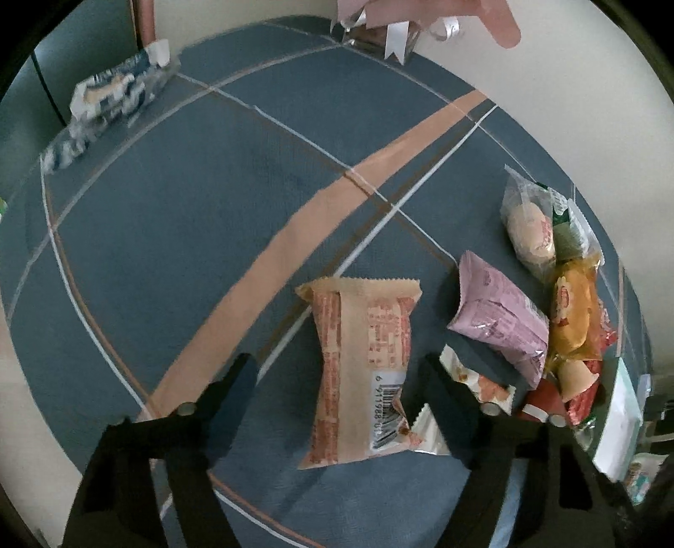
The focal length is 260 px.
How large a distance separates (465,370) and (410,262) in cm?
7.8

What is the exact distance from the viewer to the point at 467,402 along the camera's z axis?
74mm

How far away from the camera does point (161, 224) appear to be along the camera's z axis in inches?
5.55

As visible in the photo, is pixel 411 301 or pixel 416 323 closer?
pixel 411 301

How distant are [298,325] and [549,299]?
0.23 m

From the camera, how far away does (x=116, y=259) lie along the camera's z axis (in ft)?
0.42

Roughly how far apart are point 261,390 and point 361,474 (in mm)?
76

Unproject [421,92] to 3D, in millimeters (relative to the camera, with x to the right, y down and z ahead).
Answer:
(107, -246, 244)

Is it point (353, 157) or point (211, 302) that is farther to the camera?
point (353, 157)

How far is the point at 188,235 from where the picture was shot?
0.14m

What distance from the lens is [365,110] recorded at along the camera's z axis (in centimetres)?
20.7

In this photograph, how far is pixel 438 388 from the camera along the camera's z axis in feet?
0.29

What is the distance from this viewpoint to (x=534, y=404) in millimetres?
140

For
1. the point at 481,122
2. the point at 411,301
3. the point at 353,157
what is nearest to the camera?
the point at 411,301

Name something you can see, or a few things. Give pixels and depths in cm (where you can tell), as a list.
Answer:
- orange cake packet (570, 311)
- white packet (425, 430): 12.5 cm
- lilac packet (501, 320): 13.1 cm
- peach-coloured snack packet (358, 370): 10.2 cm
- blue-and-white wrapper (113, 96)
- clear-wrapped pale bun (532, 236)

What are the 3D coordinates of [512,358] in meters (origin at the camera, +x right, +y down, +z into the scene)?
(0.123, 0.048, 0.145)

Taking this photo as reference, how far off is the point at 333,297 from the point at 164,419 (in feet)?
0.28

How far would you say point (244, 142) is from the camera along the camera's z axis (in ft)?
0.56
